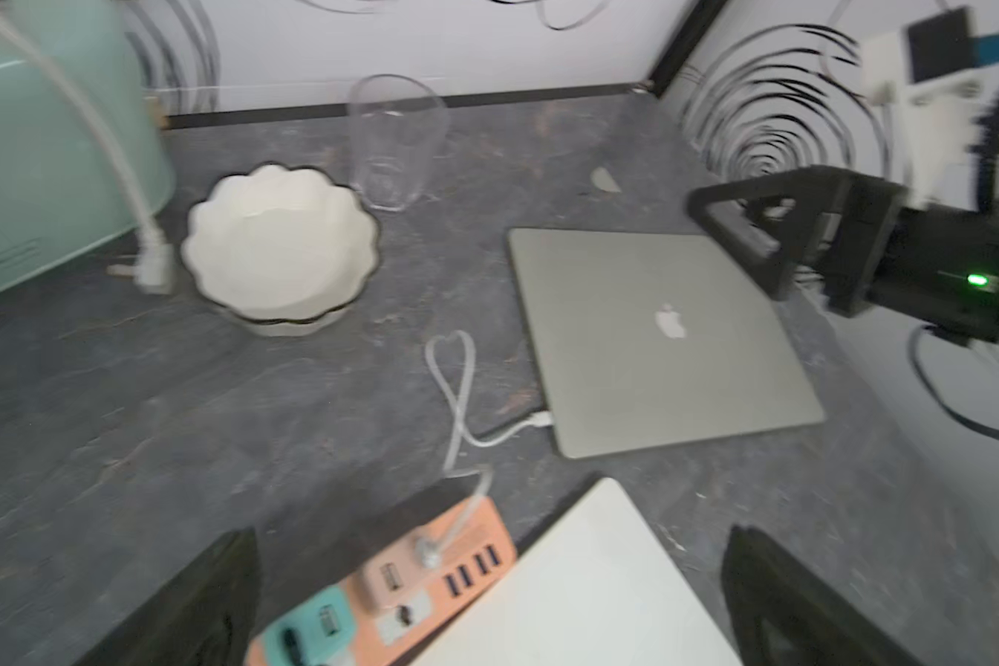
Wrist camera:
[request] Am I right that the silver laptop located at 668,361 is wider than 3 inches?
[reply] Yep.
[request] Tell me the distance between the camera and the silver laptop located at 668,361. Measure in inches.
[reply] Roughly 19 inches.
